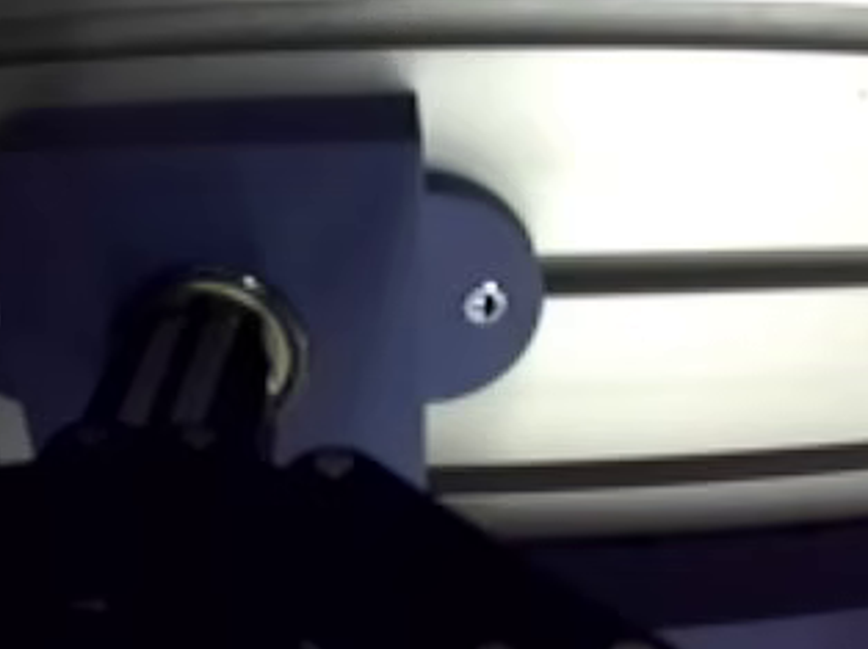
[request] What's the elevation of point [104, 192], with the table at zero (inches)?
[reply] About 0.9 inches.
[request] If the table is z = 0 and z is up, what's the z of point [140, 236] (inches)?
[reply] About 0.9 inches.
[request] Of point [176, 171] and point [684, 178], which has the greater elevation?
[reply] Point [176, 171].
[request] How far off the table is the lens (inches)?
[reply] About 7.1 inches.
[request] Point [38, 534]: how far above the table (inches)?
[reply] About 3.7 inches.
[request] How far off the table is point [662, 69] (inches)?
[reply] About 0.0 inches.
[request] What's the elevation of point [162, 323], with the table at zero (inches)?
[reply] About 1.2 inches.
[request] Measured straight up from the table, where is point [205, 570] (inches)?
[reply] About 3.9 inches.
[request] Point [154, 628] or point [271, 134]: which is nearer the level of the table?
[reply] Point [271, 134].
